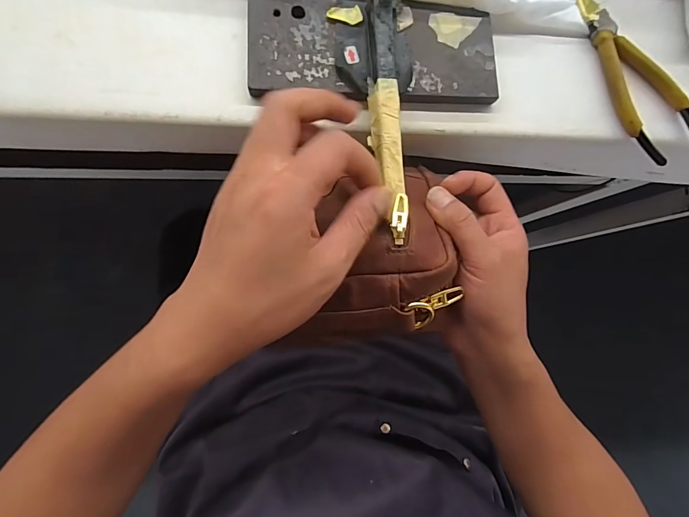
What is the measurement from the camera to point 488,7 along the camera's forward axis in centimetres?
27.9

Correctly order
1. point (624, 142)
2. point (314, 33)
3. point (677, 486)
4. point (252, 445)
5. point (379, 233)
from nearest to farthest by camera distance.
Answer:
point (379, 233) < point (314, 33) < point (624, 142) < point (252, 445) < point (677, 486)

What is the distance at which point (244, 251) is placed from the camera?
0.616ft

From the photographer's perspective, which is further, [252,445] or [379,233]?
[252,445]

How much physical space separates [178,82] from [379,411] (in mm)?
355

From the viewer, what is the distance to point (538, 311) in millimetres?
1809

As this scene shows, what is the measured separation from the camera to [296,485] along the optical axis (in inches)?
12.23

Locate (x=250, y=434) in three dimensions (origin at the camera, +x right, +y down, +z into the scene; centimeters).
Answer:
(-9.1, 17.2, 41.9)

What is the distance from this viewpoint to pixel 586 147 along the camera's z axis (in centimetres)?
30.8

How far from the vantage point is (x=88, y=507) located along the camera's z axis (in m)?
0.270

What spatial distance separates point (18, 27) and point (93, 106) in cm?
7.3

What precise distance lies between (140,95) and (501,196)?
0.254 m

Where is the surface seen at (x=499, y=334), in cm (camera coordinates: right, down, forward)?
(10.0, 4.8, 25.2)

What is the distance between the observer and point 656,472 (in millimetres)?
1300

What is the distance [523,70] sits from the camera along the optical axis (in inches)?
11.51

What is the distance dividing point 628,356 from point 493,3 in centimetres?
162.6

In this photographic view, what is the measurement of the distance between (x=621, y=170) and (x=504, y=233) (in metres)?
0.167

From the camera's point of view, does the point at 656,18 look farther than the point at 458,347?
Yes

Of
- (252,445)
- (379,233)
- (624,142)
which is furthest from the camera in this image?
(252,445)

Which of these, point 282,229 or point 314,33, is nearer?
point 282,229

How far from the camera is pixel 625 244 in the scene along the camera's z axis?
1.563m

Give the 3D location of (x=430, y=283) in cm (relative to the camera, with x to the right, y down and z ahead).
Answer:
(5.2, 1.4, 23.7)

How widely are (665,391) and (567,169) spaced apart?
1431 mm
